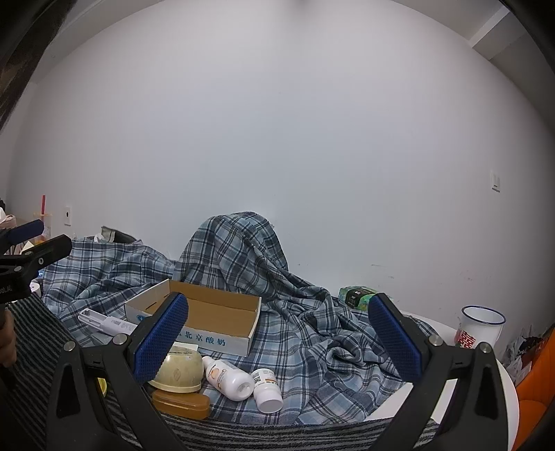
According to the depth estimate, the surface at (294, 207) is 25.6 inches from the camera.
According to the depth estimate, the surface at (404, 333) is 2.7 inches from the camera.
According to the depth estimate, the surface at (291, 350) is 12.6 inches from the camera.
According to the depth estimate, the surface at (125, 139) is 26.0 inches from the camera.
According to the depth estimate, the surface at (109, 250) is 18.4 inches from the camera.
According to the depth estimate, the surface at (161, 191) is 26.2 inches from the camera.
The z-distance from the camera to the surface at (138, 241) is 23.8 inches.
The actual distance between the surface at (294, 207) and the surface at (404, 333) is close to 23.3 inches.
